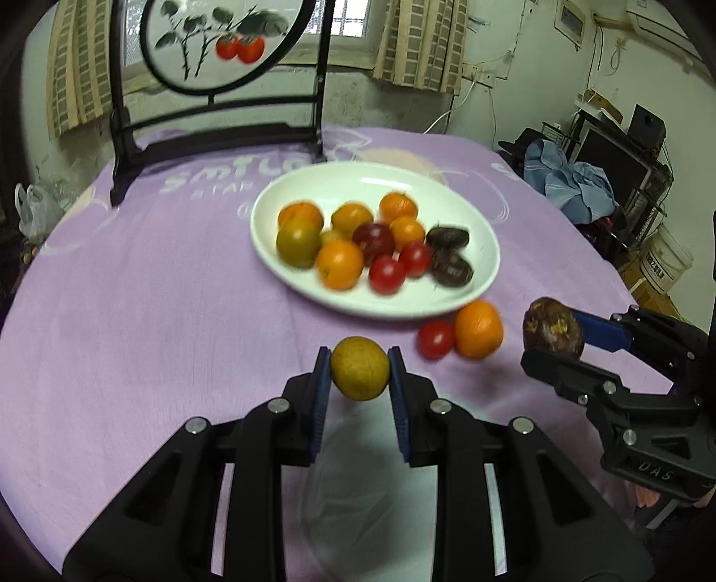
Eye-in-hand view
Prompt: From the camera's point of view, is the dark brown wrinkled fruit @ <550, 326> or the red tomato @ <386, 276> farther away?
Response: red tomato

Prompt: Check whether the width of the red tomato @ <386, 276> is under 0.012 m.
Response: no

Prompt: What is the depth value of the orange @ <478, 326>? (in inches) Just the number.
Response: 7.2

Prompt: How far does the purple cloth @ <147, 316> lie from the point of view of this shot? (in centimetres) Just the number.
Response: 18.3

